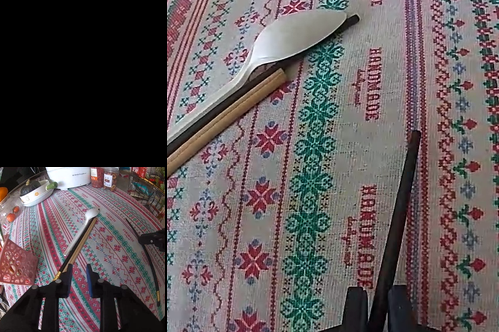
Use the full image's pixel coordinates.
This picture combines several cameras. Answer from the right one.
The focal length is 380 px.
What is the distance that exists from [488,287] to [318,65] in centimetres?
12.7

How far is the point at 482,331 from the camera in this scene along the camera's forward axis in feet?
0.373

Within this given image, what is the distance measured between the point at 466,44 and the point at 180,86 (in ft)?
0.530

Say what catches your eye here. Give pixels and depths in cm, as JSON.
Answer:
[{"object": "spoon", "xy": [290, 41], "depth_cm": 18.0}]

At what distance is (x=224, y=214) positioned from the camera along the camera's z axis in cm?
16.8

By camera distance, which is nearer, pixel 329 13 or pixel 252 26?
pixel 329 13

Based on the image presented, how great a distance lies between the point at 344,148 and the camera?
0.160 meters

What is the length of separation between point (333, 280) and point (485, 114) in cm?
8.9

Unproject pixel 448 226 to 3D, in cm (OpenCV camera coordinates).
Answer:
(4.2, 2.2, 13.2)

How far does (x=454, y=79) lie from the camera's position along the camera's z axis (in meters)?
0.155

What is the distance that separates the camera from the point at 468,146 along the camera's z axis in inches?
5.60

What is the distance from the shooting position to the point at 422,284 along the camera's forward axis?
128 millimetres

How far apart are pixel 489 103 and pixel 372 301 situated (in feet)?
0.302

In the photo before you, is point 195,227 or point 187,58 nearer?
point 195,227

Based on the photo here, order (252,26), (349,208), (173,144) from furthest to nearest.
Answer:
(252,26)
(173,144)
(349,208)

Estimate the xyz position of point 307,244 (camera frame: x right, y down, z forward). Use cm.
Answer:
(-1.1, 3.1, 14.9)

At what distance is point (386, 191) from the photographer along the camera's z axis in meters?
0.146

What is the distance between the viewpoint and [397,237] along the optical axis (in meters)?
0.135
